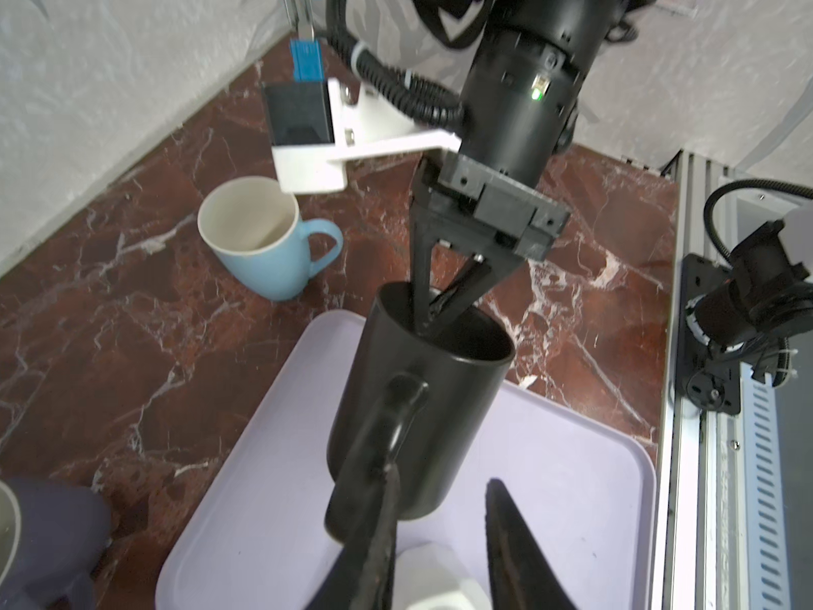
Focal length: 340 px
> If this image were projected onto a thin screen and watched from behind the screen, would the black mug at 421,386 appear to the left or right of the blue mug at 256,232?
left
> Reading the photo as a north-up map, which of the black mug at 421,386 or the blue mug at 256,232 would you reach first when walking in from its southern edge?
the black mug
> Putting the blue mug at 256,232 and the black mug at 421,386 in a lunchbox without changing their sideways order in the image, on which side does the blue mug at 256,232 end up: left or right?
left
